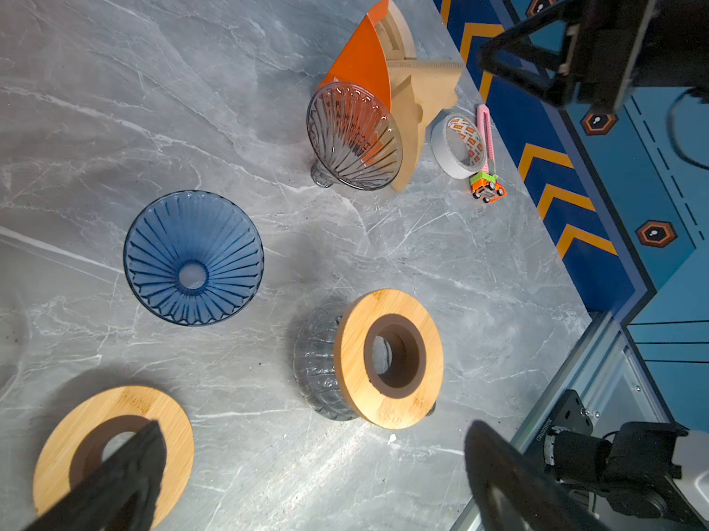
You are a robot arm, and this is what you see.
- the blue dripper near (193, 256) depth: 275mm
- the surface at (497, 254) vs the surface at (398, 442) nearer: the surface at (398, 442)
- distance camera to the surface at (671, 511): 375mm
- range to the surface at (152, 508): 80mm
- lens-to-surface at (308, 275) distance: 345mm
